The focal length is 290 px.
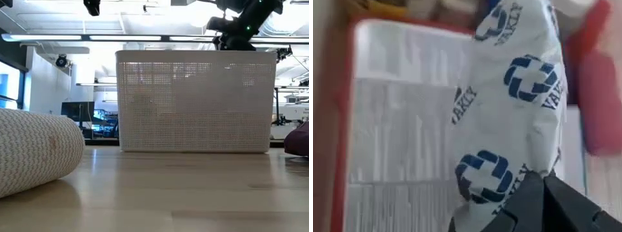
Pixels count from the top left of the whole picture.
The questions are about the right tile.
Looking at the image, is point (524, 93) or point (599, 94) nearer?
point (524, 93)

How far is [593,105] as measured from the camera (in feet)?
0.876

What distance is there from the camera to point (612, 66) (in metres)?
0.291

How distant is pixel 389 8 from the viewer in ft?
0.735

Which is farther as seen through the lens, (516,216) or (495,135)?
(495,135)

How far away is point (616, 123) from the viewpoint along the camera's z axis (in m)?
0.267

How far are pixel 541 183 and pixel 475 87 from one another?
5.4 cm

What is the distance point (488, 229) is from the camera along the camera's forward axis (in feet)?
0.207

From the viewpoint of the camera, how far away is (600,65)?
291mm

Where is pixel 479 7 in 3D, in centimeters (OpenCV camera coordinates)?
(1.2, -9.7, 27.2)

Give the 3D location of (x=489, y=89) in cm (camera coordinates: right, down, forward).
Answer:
(0.9, -1.1, 12.3)

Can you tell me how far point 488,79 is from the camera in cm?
12.5

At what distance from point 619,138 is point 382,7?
23.2 centimetres

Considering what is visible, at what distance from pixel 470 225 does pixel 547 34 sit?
0.081 metres

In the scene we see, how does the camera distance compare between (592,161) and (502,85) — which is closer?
(502,85)

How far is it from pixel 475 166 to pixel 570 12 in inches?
7.93

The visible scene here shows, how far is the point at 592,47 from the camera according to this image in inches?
11.94

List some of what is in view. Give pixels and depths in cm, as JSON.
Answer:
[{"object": "grey-white packet", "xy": [510, 106], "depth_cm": 11.4}]
